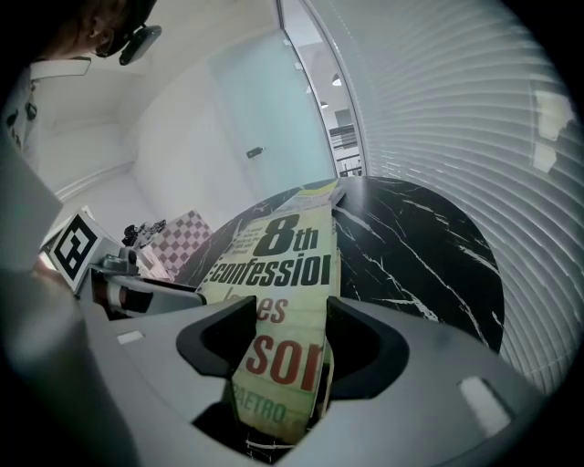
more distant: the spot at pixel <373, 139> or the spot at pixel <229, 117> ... The spot at pixel <229, 117>.
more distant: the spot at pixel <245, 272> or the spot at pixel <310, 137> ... The spot at pixel <310, 137>.
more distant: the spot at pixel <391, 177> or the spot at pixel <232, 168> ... The spot at pixel <232, 168>.
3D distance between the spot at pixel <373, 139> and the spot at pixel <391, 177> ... 22.1 cm.
